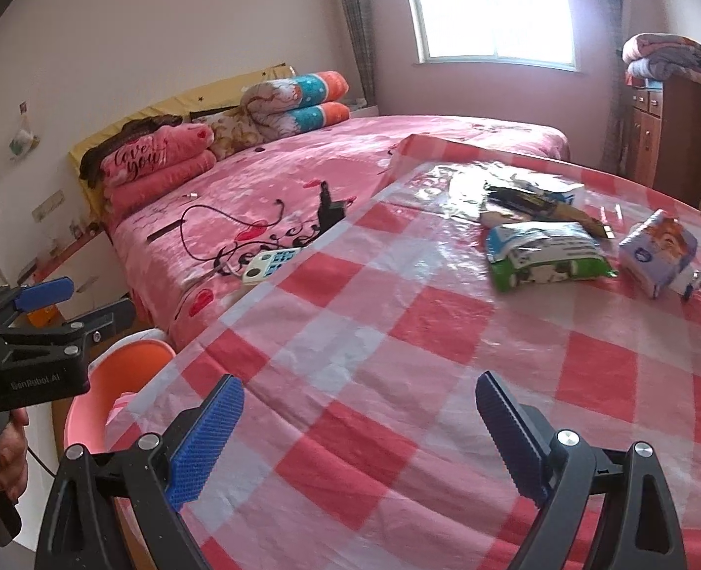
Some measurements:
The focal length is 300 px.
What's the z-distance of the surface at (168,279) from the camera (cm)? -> 55.8 centimeters
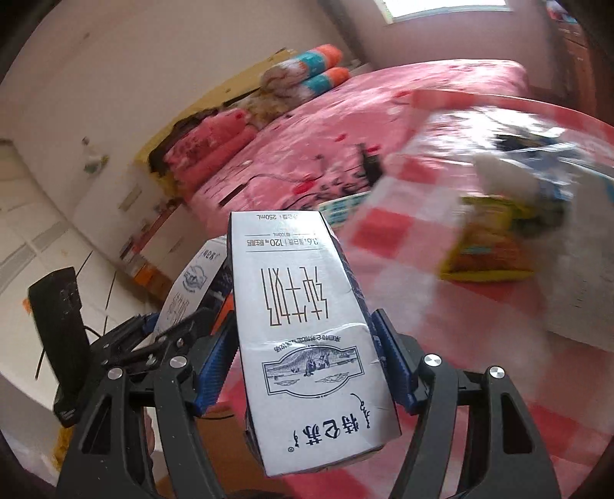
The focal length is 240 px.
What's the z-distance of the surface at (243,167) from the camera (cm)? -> 113.7 centimeters
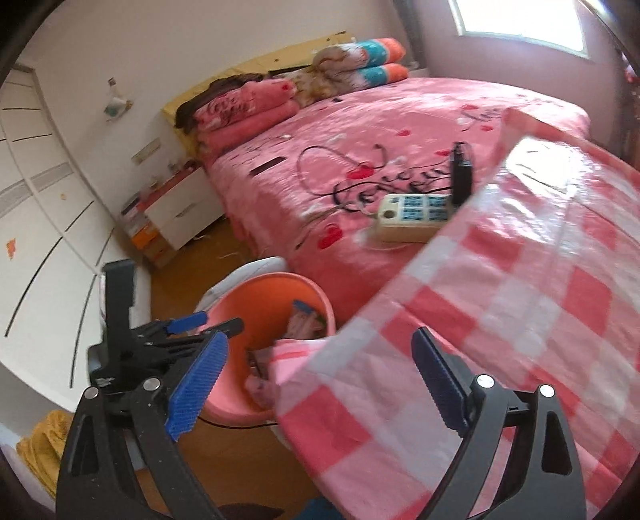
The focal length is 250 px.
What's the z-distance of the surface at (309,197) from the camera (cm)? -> 54.9 centimeters
